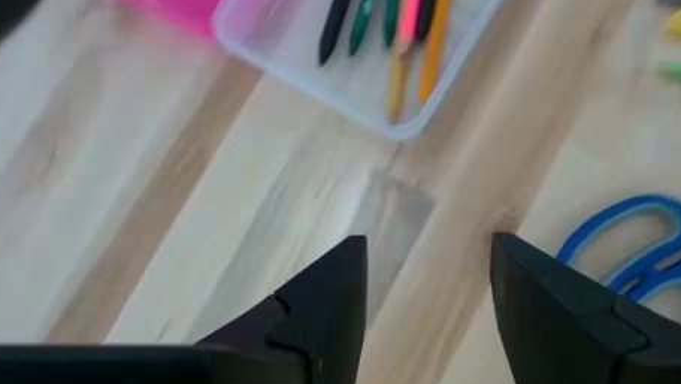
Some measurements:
Projected onto the approach axis, the distance from the fingertips to the green marker near (365,11) comes to 7.9 inches.
Ignoring sideways offset, the pen near (329,48) is ahead of the fingertips along the tool axis by 7.5 inches.
Relative to the camera, the orange pencil near (435,56) sits at a depth of 10.6 inches.
To line up with the green marker near (365,11), the gripper must shift left.
To center on the orange pencil near (435,56), the arm must translate right.
With respect to the gripper tips, the lateral displacement of the pen near (329,48) is 1.7 inches left.
